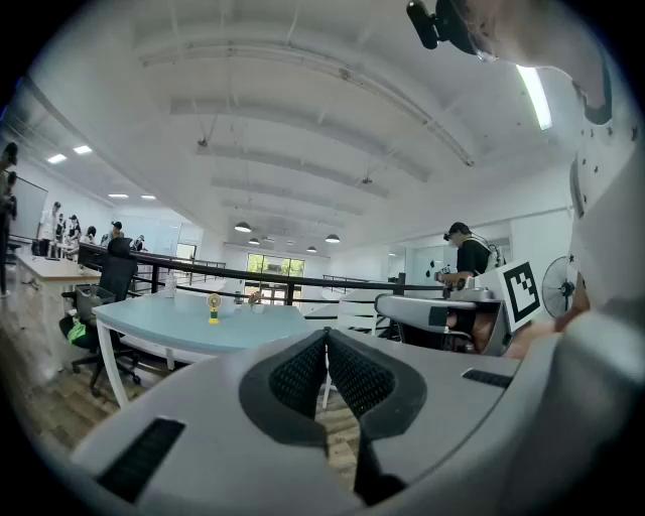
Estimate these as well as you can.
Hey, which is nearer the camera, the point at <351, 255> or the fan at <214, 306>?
The fan at <214, 306>
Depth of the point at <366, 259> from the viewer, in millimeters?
~5457 millimeters
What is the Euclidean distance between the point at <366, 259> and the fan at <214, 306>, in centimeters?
~524.0 centimeters
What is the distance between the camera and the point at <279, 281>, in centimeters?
~140.8 centimeters
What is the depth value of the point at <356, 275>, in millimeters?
~5687 millimeters
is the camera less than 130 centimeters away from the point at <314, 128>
No
